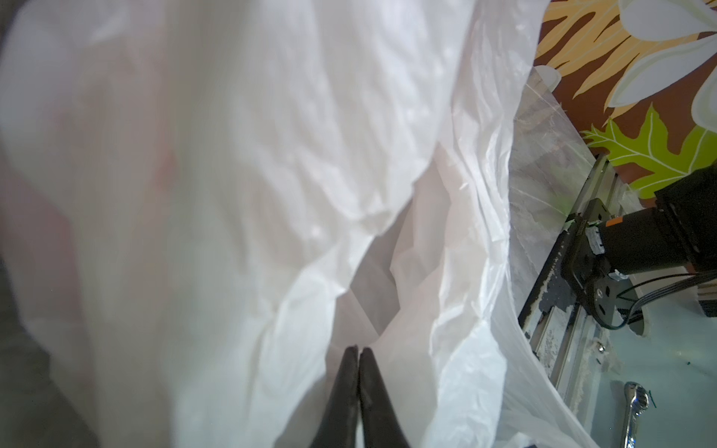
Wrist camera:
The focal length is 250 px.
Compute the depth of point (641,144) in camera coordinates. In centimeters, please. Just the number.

46.5

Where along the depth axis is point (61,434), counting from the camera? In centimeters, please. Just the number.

7.8

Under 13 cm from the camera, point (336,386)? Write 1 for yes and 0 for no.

1

